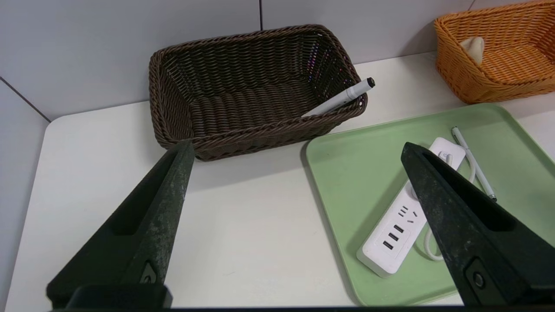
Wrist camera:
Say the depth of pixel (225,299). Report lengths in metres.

Relative to the camera, pixel (225,299) sits at a depth of 0.350 metres.

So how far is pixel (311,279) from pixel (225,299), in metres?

A straight line from pixel (311,279) to pixel (225,299) would be 0.113 metres long.

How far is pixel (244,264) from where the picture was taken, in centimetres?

Pixel (244,264) sits 37.3 centimetres from the camera.

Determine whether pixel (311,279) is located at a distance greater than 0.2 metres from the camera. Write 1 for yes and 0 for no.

1

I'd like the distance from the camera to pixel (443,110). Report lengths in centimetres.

Pixel (443,110) is at a depth of 51.3 centimetres.

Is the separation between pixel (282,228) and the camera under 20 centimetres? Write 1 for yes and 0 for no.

0

